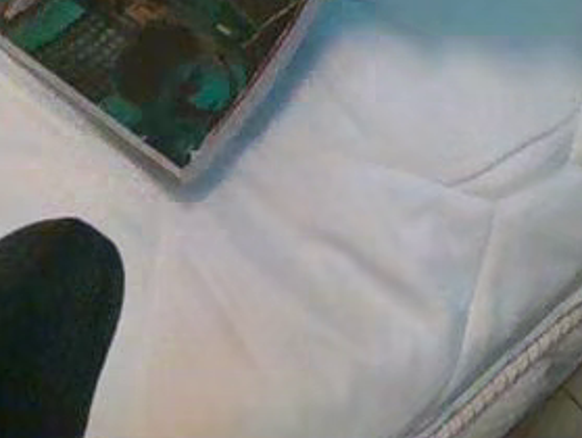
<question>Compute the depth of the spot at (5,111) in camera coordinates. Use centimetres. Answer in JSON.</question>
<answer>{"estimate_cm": 29.0}</answer>
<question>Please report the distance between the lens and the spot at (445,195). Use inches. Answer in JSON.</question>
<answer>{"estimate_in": 11.9}</answer>
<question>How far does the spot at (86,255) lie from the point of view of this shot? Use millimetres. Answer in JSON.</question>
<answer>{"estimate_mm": 96}</answer>
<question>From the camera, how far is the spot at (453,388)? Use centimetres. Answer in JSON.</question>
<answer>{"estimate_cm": 30.9}</answer>
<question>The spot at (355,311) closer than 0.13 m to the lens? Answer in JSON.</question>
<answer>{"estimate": false}</answer>
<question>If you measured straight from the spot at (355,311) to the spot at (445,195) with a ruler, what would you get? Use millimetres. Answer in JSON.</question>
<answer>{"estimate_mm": 54}</answer>
